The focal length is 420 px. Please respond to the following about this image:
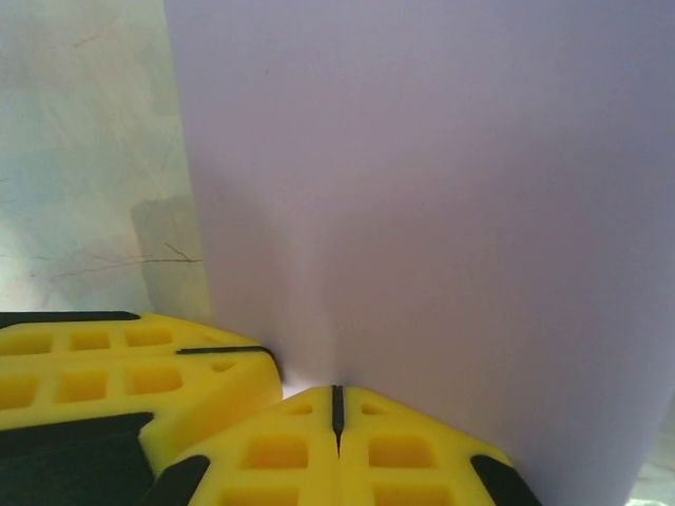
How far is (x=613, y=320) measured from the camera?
0.063m

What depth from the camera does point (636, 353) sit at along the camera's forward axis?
0.064 metres

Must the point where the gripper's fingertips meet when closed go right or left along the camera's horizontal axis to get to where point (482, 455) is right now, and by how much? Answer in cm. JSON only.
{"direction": "right", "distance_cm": 2.2}

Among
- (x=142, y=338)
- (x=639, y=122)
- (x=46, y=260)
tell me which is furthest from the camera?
(x=46, y=260)

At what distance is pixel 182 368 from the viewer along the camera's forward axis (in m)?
0.085

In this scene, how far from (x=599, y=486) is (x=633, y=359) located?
29mm

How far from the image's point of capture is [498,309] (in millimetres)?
71

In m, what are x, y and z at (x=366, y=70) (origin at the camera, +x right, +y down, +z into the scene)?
(0.006, -0.031, 0.069)

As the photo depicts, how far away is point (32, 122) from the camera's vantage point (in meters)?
0.111

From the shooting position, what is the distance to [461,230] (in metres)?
0.069

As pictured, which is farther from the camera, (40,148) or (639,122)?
(40,148)

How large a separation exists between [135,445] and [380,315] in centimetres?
4.8

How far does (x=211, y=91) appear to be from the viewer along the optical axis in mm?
83

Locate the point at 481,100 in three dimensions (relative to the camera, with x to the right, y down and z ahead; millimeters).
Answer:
(23, -23, 63)

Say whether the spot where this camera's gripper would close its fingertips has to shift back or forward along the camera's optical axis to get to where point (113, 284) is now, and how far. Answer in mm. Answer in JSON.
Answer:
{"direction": "forward", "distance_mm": 31}

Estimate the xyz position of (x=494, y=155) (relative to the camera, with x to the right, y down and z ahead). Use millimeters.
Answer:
(25, -15, 64)

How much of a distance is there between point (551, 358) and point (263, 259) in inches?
2.38

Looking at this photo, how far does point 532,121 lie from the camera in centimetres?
6.1

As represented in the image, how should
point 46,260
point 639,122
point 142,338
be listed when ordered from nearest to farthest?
1. point 639,122
2. point 142,338
3. point 46,260

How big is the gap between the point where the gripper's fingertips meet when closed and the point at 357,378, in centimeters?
0.8

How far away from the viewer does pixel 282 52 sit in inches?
2.90

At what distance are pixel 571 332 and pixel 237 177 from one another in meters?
0.069

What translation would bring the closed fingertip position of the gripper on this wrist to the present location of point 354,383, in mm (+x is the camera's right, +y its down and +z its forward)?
(4, -6, 1)

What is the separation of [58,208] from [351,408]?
104 mm

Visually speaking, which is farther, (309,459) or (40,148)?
(40,148)

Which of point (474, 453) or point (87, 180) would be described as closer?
point (474, 453)

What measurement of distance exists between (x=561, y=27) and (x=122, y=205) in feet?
0.335
